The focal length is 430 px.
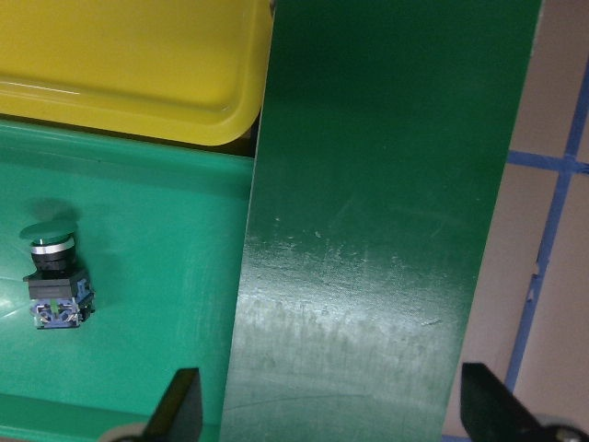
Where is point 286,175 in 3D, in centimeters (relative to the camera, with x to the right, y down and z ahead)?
(-0.6, -2.8, 26.0)

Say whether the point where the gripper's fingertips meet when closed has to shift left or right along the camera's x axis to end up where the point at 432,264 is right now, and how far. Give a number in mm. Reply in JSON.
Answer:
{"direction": "right", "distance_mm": 73}

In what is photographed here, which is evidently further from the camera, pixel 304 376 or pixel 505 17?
pixel 304 376

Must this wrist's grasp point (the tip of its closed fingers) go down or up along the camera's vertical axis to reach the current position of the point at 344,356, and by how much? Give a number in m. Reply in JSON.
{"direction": "down", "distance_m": 0.031}

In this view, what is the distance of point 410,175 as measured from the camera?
25.8cm

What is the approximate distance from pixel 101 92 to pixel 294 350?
0.234m

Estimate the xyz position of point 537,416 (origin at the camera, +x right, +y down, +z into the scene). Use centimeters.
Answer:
(20.8, 16.9, 36.7)

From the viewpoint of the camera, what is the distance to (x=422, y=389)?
0.930ft

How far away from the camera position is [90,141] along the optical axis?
0.986 feet

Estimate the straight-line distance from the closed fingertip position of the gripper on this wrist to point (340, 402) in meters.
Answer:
0.143

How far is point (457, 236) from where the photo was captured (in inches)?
10.39

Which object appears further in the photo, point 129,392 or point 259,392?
point 129,392

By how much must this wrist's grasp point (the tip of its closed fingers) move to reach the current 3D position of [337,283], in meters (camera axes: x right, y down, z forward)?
(0.014, -0.018, 0.112)

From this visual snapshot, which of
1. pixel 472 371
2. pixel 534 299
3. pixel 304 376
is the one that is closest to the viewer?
pixel 472 371

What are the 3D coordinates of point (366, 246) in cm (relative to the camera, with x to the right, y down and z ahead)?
(4.4, 1.6, 26.7)

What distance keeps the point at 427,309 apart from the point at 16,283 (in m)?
0.321

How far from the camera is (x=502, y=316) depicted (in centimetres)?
35.0

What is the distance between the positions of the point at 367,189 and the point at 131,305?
0.218 m

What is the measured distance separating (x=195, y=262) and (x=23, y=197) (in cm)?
14.3

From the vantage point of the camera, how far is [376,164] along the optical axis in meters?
0.258

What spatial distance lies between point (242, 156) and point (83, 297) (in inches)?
6.58

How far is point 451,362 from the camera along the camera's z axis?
27.9 cm

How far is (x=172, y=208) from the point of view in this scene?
333 mm

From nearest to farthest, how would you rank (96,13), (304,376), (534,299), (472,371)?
(472,371), (304,376), (96,13), (534,299)

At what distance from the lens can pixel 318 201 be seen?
263 millimetres

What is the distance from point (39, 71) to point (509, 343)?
16.82 inches

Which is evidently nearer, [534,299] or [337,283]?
[337,283]
